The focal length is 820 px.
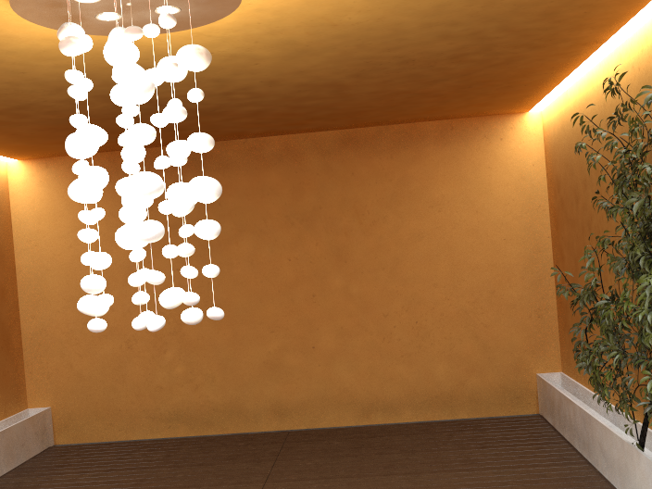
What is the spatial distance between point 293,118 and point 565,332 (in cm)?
329

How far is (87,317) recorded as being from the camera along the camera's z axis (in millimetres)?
8478

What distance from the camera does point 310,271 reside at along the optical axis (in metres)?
8.35

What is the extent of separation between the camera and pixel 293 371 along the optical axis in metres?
8.35

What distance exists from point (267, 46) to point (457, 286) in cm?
410

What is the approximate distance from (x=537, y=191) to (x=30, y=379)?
556 centimetres

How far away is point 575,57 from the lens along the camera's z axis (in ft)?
19.4

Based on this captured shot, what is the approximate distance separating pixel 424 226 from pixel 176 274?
258cm

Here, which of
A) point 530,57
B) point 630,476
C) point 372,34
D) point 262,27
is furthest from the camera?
point 530,57

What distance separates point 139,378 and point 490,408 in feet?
11.8

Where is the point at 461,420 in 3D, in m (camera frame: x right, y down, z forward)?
(1.34, 1.74, 8.08)

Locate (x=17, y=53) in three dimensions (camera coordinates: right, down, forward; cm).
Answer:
(-171, -106, 452)

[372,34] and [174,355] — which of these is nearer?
[372,34]

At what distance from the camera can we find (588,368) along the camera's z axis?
5383mm

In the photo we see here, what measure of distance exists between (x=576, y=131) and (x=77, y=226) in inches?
196

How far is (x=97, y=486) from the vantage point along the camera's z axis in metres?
6.64

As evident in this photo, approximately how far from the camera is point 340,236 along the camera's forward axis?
833cm

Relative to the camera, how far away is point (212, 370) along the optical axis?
840cm

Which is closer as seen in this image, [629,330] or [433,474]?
[629,330]

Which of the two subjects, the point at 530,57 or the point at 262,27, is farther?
the point at 530,57

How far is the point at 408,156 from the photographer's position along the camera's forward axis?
27.2ft

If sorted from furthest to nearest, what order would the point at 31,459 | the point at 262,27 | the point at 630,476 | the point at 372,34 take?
the point at 31,459
the point at 630,476
the point at 372,34
the point at 262,27

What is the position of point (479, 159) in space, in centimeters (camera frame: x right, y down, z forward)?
(153, -84, 826)
